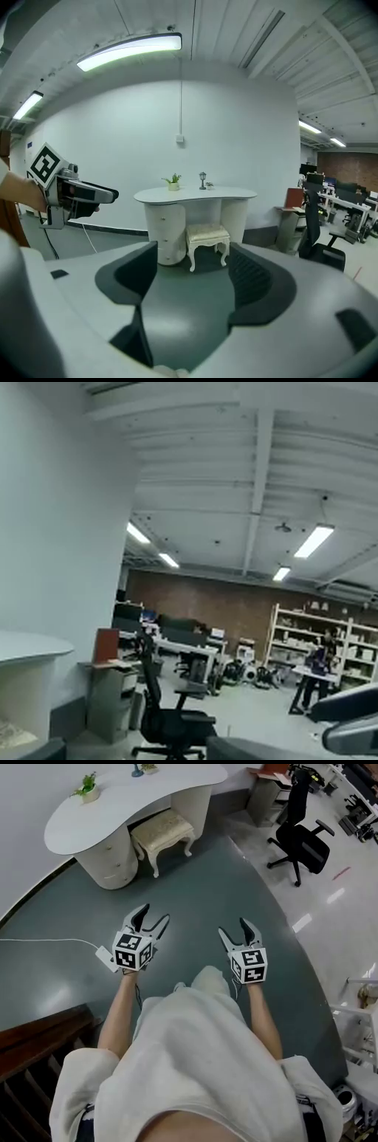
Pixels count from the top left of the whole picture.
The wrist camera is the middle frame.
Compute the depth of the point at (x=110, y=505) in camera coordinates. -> 214.7 centimeters.
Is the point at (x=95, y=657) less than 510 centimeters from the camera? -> yep
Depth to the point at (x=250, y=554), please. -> About 482.9 centimeters from the camera.
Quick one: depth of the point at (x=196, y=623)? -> About 431.4 centimeters.
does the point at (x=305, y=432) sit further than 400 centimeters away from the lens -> nope
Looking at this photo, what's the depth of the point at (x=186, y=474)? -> Depth: 282.9 centimeters.
